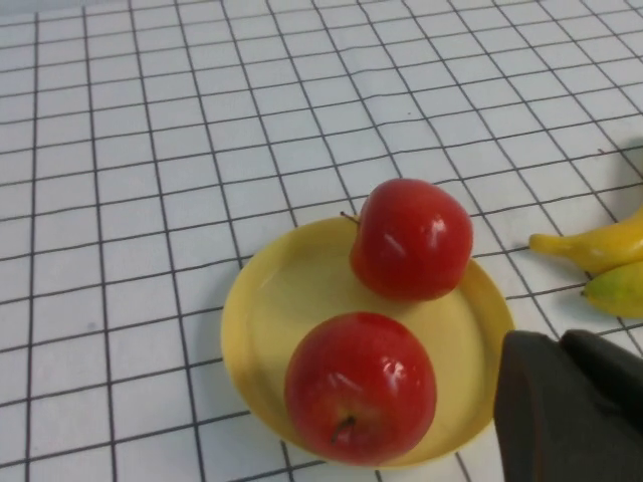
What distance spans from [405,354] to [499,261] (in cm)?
16.5

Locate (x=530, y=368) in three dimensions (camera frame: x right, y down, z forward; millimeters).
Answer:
(33, 18, 94)

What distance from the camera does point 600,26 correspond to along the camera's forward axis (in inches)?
24.35

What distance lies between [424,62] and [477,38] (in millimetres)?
68

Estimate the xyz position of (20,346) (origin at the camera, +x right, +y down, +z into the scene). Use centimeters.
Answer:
(-19.5, 6.4, 40.2)

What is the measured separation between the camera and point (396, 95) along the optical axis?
559 mm

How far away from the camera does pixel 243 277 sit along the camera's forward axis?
0.410 m

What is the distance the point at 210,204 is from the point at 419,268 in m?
0.195

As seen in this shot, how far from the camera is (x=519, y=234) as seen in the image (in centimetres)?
45.2

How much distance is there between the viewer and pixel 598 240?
1.334ft

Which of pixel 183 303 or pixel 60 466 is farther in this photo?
pixel 183 303

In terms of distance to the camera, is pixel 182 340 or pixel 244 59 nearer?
pixel 182 340

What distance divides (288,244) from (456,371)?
143 mm

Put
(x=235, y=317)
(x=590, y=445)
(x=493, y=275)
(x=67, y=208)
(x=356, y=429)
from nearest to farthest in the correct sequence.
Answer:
(x=590, y=445), (x=356, y=429), (x=235, y=317), (x=493, y=275), (x=67, y=208)

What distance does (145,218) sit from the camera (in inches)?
18.53

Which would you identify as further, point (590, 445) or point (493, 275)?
point (493, 275)

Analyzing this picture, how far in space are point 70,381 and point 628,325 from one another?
1.185ft

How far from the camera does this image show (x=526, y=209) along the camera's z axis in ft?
1.534

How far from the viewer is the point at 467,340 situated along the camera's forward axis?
0.394 metres

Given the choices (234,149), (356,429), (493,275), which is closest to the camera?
(356,429)

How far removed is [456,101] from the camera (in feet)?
1.807

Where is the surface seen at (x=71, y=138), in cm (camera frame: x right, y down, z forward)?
(-21.3, -9.7, 53.0)

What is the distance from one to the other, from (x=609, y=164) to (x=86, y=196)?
1.381 ft
